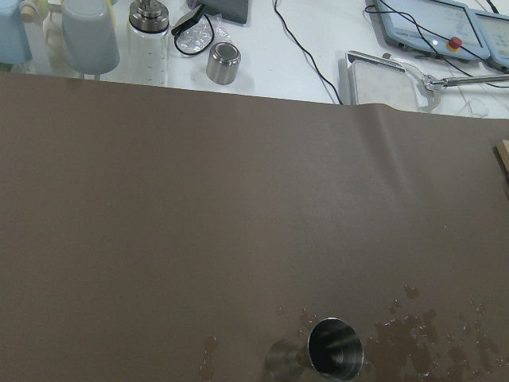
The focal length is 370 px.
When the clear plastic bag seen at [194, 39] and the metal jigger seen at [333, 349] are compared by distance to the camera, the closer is the metal jigger.
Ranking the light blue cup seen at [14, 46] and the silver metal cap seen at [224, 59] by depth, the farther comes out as the silver metal cap.
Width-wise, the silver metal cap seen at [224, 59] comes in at 5.5 cm.
